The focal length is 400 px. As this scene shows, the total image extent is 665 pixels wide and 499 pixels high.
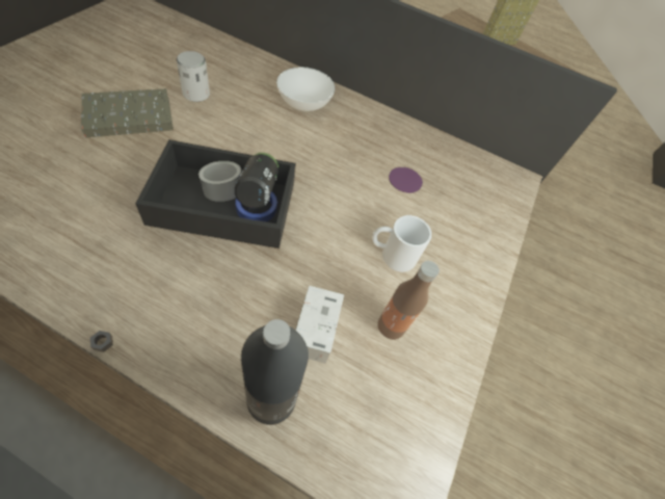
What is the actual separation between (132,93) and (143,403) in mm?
943

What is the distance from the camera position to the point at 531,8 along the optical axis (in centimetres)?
175.2

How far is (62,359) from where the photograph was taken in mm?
1314

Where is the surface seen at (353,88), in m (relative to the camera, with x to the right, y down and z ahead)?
(0.067, -0.508, 1.252)

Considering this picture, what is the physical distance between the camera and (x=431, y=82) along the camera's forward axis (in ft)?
3.669

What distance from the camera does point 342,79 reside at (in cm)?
124.8

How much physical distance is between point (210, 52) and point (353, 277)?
35.55 inches

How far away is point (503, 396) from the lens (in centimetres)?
146.2

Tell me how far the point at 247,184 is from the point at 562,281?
160.6 cm

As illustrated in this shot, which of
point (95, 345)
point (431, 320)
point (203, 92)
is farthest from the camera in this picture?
point (203, 92)

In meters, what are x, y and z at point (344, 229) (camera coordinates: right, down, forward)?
(0.028, -0.048, 0.944)

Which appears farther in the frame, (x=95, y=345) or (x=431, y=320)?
(x=431, y=320)

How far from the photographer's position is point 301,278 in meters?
0.853

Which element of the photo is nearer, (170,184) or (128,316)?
(128,316)

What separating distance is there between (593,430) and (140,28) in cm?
209.1

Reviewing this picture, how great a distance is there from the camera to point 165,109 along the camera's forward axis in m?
1.047

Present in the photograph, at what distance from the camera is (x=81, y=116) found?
98.8 cm

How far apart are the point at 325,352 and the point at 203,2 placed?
1.219m

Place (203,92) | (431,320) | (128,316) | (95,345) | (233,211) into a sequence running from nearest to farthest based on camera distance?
(95,345), (128,316), (431,320), (233,211), (203,92)

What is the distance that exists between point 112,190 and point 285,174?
39.6 cm

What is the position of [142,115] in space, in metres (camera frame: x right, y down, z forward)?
(-0.489, -0.344, 1.022)

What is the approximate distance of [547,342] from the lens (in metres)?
1.616
